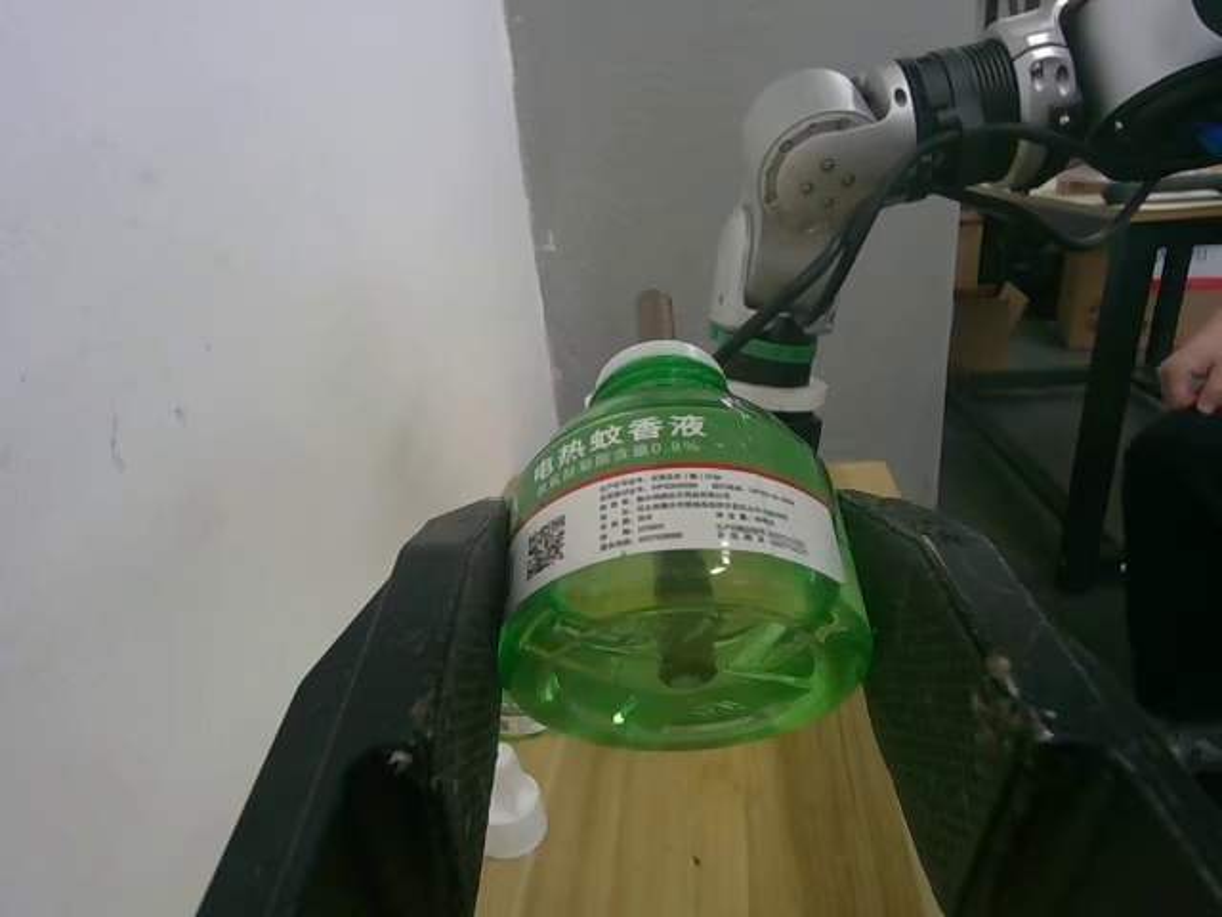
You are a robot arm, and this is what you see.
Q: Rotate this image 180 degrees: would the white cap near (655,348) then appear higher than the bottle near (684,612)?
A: no
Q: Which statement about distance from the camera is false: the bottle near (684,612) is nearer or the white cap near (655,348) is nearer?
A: the white cap is nearer
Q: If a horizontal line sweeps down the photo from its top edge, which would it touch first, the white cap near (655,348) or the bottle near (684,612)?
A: the white cap
